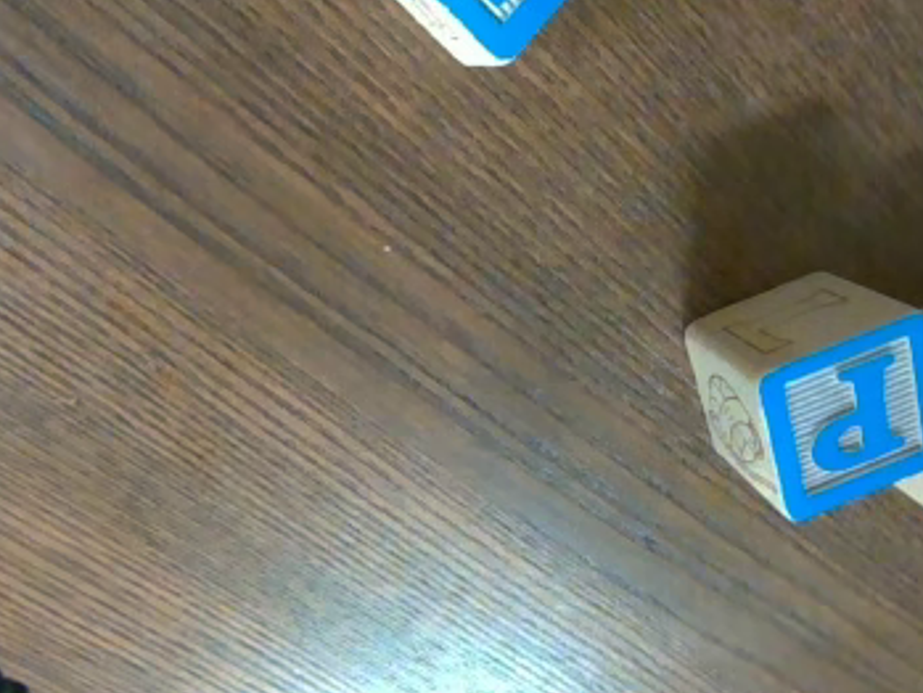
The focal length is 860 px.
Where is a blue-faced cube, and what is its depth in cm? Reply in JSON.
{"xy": [813, 355], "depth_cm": 13.7}
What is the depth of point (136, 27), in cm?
13.3
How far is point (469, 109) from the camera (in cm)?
14.5
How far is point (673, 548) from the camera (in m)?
0.182
